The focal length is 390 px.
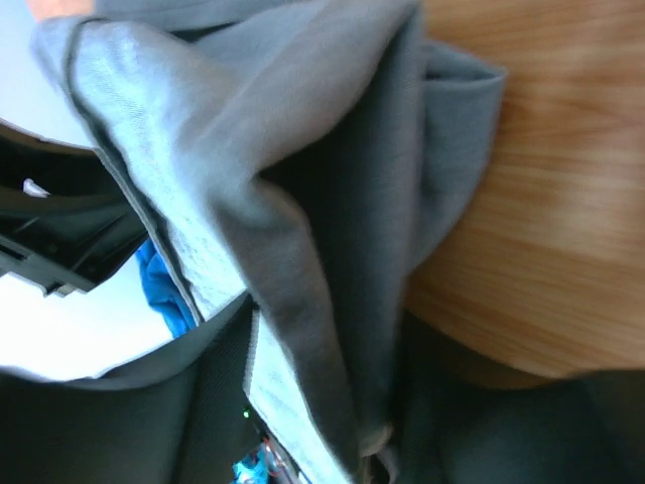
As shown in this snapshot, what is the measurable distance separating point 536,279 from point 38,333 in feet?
2.582

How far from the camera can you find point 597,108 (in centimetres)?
6.3

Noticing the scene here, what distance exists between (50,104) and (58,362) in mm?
443

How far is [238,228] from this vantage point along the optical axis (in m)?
0.092

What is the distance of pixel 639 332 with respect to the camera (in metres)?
0.075

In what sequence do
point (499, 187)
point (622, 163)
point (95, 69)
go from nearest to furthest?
point (622, 163)
point (499, 187)
point (95, 69)

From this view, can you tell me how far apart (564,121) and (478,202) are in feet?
0.089

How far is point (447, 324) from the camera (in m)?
0.123

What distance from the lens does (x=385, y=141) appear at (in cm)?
8.5

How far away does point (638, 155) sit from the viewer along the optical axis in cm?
6.2

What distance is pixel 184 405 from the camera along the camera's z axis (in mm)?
65

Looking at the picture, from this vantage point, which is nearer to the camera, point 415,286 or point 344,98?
point 344,98

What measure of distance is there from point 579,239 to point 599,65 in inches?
1.28

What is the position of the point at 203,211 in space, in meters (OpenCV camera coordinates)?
(-0.028, -0.007, 0.094)

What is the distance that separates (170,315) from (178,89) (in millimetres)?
507

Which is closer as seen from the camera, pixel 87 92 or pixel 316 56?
pixel 316 56

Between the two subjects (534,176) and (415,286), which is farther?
(415,286)

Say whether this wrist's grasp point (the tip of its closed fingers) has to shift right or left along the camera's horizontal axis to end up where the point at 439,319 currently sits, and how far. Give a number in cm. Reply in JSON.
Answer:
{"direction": "right", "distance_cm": 4.0}

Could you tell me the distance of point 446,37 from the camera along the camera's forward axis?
78 millimetres

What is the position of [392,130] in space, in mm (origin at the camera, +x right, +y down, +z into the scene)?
(16, -23, 83)

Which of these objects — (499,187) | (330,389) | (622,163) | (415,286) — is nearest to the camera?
(622,163)

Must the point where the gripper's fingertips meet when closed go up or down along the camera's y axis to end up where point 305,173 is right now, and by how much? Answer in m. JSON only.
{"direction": "up", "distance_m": 0.037}

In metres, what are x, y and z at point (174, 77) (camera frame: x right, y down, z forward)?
(-0.042, -0.048, 0.115)

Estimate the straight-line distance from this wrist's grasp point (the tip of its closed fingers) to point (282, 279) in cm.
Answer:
5.5

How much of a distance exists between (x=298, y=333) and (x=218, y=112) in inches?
2.31

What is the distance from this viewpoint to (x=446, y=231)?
10.1 centimetres

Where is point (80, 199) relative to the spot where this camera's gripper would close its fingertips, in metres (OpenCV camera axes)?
(-0.140, -0.045, 0.081)
